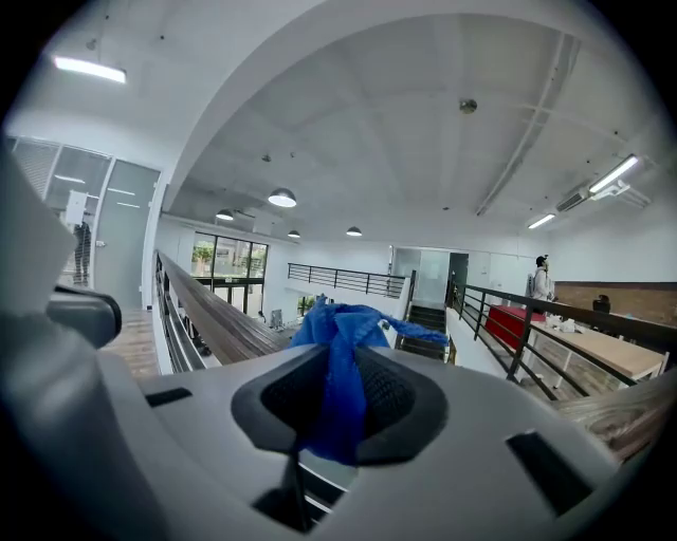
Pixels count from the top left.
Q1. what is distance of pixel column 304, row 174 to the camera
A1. 4.01 metres.

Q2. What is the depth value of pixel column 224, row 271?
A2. 5.93 metres.

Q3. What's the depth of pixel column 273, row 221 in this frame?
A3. 5.63 metres.

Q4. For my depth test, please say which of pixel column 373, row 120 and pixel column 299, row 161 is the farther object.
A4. Pixel column 299, row 161.

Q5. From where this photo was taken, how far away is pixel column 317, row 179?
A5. 4.24 metres.

